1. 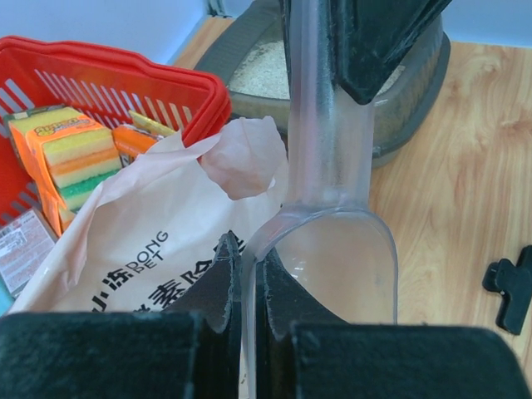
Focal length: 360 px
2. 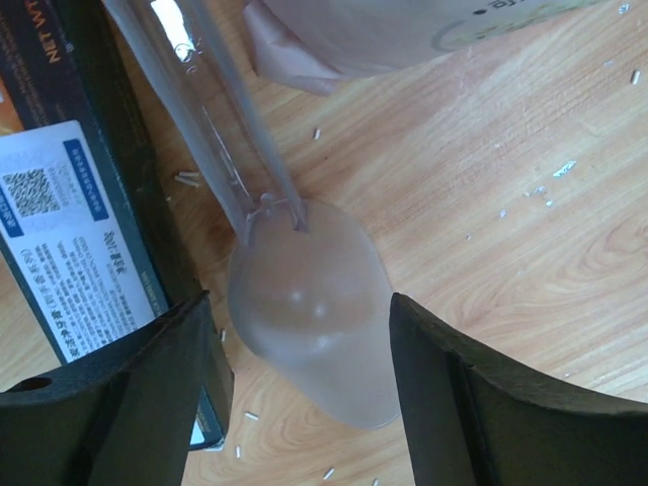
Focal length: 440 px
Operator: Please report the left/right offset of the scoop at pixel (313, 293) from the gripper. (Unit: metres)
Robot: 0.005m right
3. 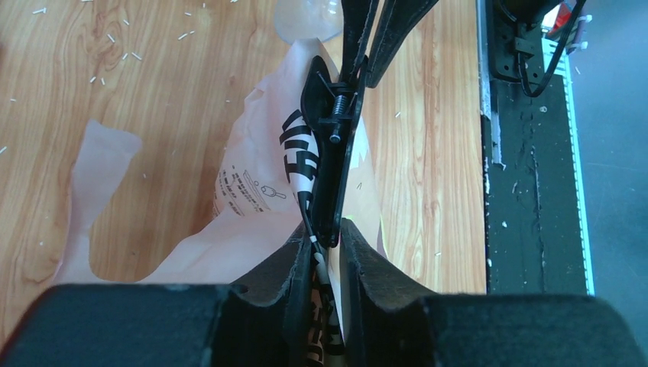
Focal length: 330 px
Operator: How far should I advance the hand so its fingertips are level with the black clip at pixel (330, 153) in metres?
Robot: 0.009m
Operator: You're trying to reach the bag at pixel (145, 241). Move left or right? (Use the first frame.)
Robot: Left
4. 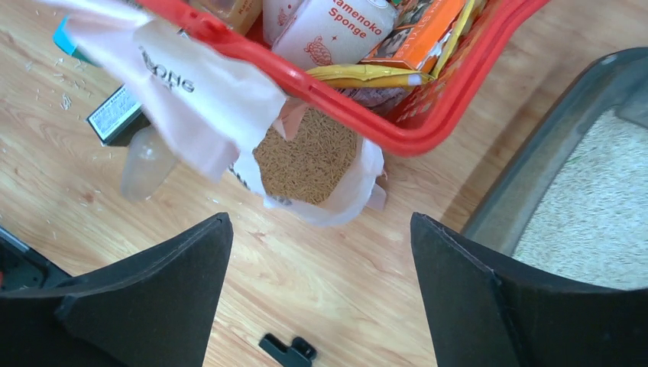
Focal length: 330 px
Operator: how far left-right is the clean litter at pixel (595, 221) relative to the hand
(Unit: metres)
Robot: 0.313m right
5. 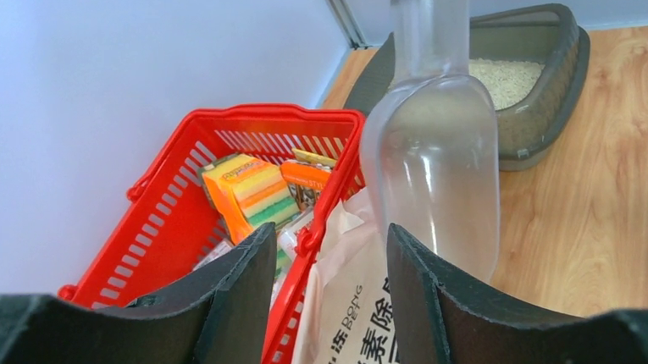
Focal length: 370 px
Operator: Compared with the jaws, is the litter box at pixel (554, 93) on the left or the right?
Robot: Right
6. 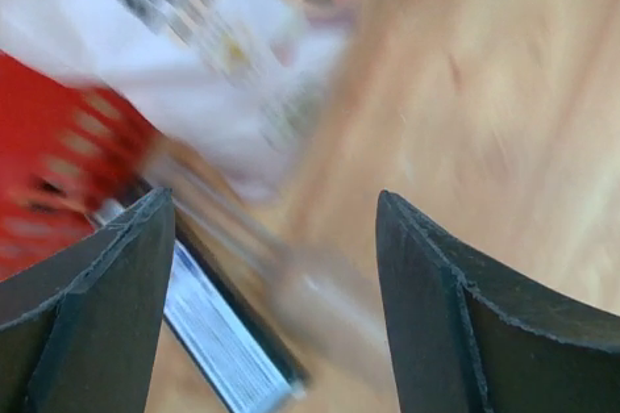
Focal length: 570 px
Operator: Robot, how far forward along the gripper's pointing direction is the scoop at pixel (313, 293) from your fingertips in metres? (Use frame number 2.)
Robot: 0.006m
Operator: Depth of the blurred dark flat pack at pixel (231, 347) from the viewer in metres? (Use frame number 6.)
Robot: 0.350m
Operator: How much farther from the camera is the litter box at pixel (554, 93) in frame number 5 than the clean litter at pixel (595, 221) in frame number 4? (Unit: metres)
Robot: 0.091m
